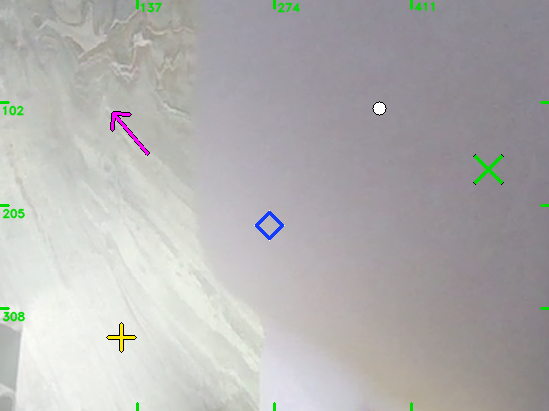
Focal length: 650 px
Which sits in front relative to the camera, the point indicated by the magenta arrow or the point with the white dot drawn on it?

The point with the white dot drawn on it.

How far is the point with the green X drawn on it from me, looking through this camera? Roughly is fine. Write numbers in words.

Seven centimetres.

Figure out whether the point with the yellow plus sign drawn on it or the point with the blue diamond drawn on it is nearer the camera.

The point with the blue diamond drawn on it.

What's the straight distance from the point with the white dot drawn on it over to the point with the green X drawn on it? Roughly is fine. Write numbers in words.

Two centimetres.

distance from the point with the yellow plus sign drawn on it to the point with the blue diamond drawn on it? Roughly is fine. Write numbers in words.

Fourteen centimetres.

